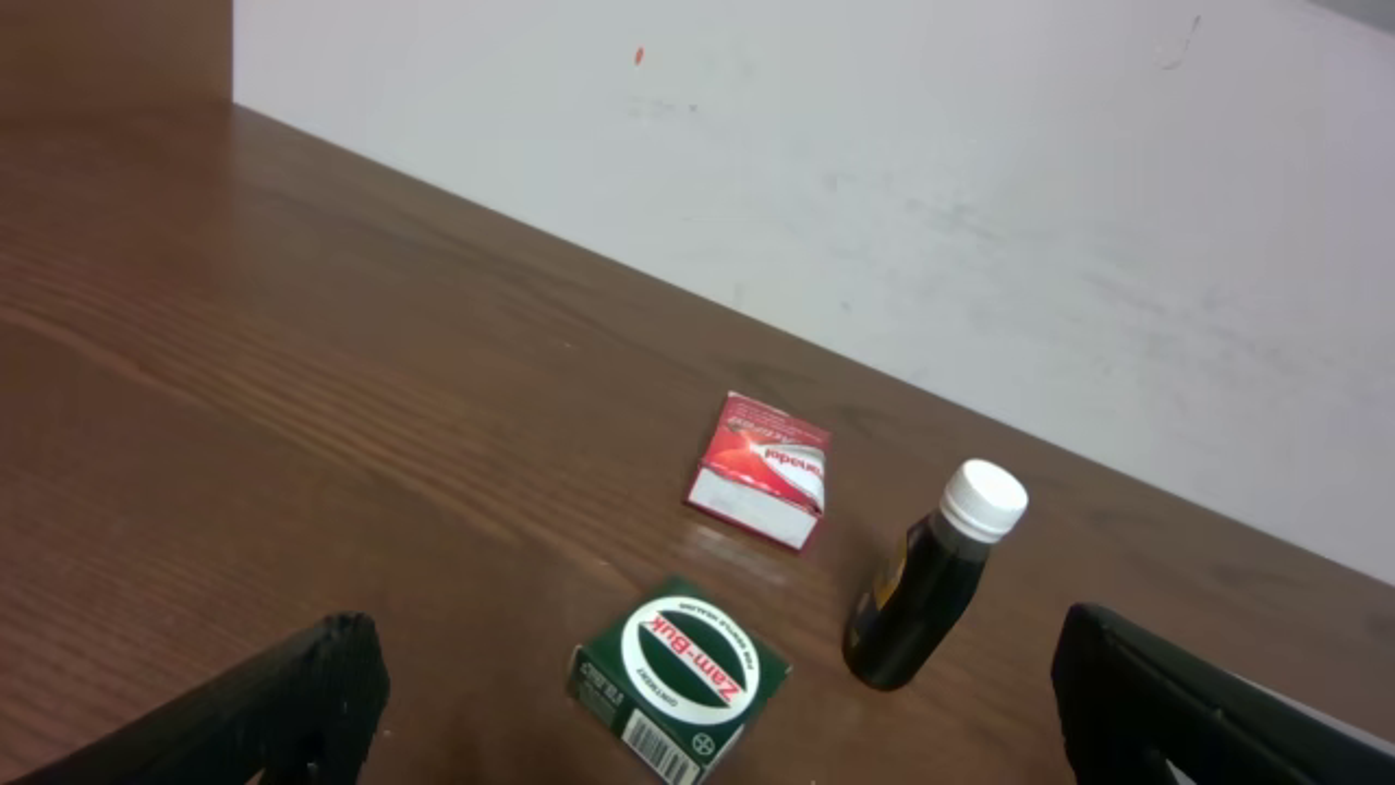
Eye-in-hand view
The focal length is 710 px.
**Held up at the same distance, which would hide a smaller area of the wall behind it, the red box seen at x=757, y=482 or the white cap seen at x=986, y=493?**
The white cap

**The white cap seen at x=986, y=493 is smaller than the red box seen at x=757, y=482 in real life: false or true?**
True

